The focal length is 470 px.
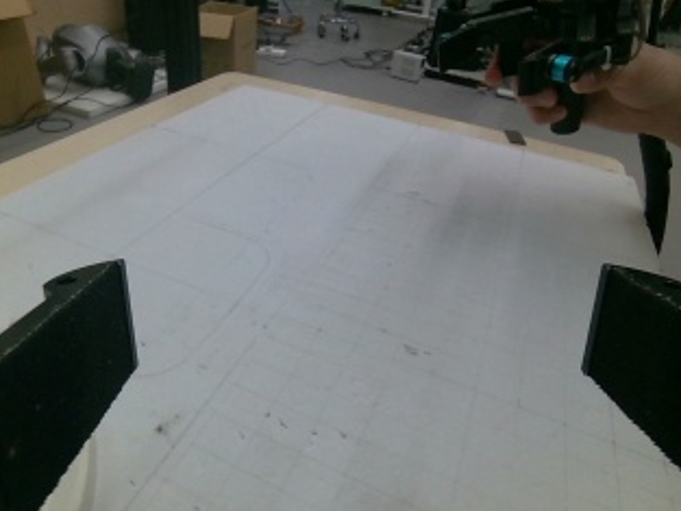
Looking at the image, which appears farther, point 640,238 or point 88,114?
point 88,114

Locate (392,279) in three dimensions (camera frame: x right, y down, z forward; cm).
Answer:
(3.7, 1.7, 34.2)

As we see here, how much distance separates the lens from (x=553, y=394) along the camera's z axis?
27.6 cm

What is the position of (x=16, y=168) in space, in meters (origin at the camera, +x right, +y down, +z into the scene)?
(-0.292, -0.078, 0.405)

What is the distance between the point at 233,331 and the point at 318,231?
0.416ft

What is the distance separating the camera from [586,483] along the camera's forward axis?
23.4 cm

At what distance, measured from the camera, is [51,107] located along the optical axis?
6.572 ft

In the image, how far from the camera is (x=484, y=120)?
8.507 ft

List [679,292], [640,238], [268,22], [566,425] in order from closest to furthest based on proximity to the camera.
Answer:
[679,292], [566,425], [640,238], [268,22]

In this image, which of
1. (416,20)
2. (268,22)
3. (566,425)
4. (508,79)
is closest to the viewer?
(566,425)

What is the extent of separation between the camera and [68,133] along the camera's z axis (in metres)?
1.884

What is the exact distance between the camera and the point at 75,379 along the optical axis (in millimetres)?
71

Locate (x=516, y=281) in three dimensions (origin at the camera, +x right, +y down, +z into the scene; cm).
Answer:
(13.1, 1.9, 36.1)

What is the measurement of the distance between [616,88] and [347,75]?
2790 millimetres

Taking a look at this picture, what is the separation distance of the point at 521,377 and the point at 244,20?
8.658ft

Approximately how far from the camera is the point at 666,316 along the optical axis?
8.0cm

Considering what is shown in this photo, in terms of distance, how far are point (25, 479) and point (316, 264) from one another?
289 mm

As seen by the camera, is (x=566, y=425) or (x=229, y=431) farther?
(x=566, y=425)

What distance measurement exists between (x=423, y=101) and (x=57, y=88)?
6.245 feet

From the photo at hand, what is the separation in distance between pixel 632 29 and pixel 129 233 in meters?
0.383

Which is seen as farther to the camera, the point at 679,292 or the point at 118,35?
the point at 118,35

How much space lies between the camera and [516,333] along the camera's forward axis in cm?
31.3

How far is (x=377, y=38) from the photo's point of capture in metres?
3.785
